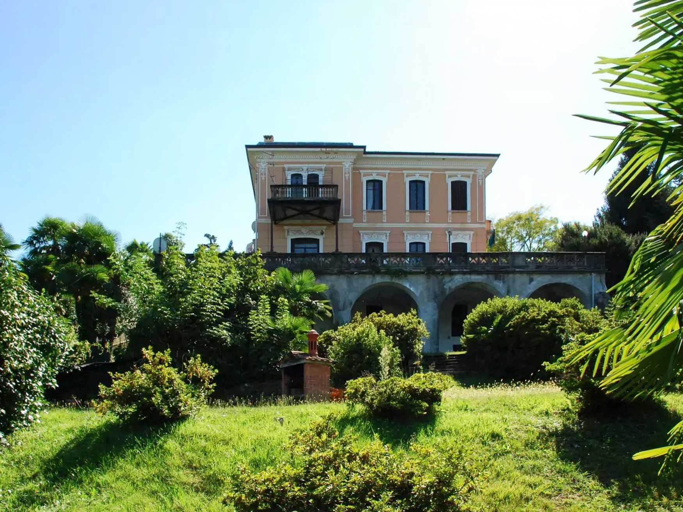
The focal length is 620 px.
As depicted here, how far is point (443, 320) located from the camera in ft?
98.6

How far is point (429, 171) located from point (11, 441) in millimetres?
26529

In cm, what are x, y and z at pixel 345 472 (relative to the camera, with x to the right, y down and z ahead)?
(4, 209, 595)

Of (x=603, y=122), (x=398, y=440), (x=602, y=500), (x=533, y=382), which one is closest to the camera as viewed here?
(x=603, y=122)

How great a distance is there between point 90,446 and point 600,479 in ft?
25.3

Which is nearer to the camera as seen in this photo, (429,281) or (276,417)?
(276,417)

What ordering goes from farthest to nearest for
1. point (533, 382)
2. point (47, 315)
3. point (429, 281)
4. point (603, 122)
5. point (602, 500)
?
point (429, 281), point (533, 382), point (47, 315), point (602, 500), point (603, 122)

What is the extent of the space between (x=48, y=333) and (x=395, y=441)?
23.5ft

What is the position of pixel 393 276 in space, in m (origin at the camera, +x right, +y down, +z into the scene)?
(2.25, 0.88, 26.42)

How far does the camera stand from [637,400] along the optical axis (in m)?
10.7

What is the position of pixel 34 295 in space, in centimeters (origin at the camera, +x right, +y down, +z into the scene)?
(-600, 77, 1205)

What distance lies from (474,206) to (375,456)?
28.7 m

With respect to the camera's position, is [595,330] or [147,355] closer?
[147,355]

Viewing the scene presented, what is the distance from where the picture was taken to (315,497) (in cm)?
579

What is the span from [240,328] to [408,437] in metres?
7.79

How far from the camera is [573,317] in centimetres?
1925

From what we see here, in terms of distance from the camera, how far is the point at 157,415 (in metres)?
10.3

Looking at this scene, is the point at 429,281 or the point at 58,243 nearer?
the point at 58,243

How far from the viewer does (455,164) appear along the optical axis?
3362 cm

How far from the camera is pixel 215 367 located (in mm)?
16016

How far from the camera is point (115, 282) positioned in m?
19.5

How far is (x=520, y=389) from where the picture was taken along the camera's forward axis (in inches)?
606

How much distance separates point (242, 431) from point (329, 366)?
18.6 ft
